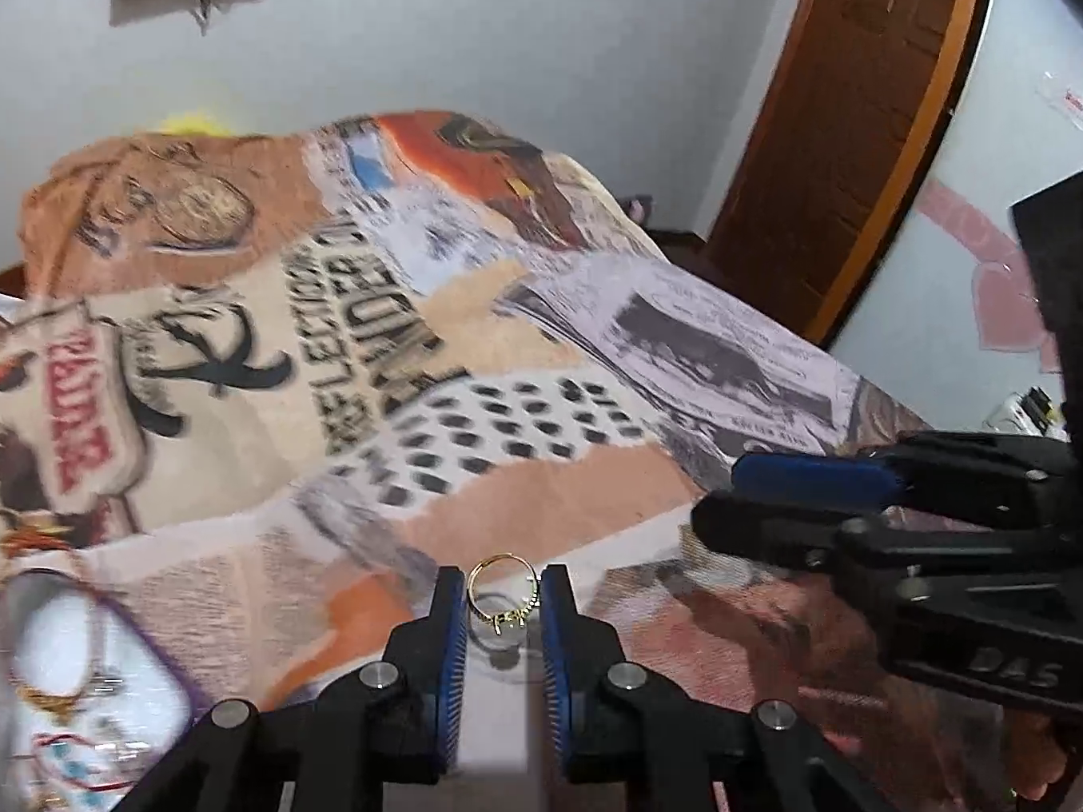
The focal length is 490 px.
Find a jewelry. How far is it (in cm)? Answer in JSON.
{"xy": [515, 616], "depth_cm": 14.2}
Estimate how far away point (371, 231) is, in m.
0.354
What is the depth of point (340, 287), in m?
0.289
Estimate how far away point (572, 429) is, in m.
0.202
